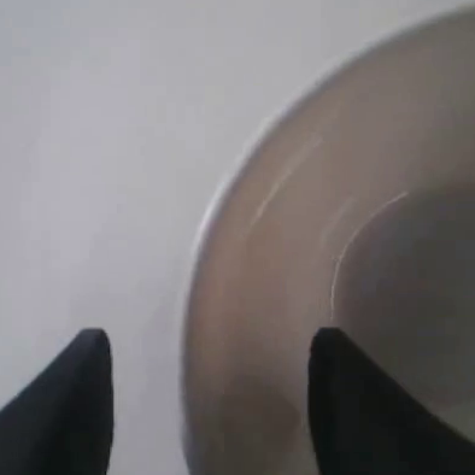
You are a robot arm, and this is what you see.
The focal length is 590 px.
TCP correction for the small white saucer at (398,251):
Right by 46 millimetres, up by 12 millimetres.
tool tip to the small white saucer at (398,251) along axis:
32 millimetres.
